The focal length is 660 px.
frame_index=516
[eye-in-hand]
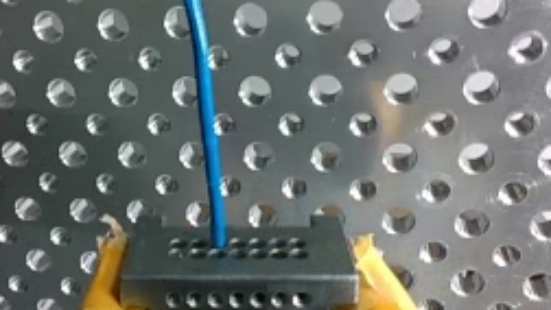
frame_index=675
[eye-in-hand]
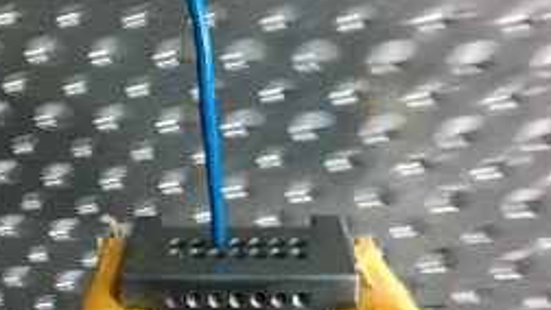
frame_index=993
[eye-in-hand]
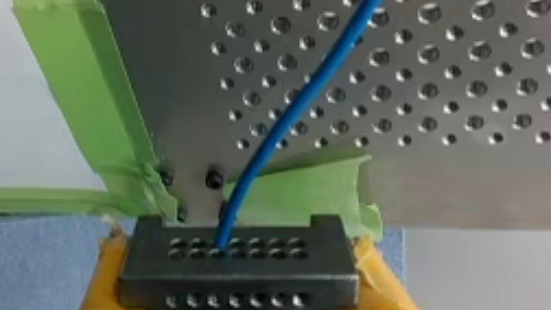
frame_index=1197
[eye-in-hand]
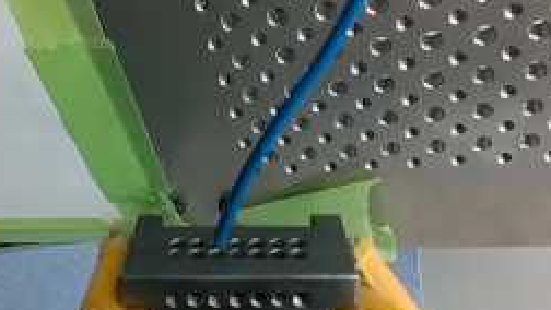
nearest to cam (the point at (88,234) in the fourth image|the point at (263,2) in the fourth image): The point at (263,2) in the fourth image
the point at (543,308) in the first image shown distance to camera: 7.9 in
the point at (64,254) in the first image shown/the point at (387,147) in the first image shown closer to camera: The point at (387,147) in the first image shown
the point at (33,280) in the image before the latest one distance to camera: 17.6 in
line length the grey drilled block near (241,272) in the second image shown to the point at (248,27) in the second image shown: 3.5 in
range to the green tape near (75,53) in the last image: 12.0 in
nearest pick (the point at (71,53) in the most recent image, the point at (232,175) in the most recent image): The point at (71,53) in the most recent image
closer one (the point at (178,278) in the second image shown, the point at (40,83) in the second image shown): The point at (178,278) in the second image shown
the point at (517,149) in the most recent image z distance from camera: 12.5 in
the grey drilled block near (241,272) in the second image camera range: 4.4 in
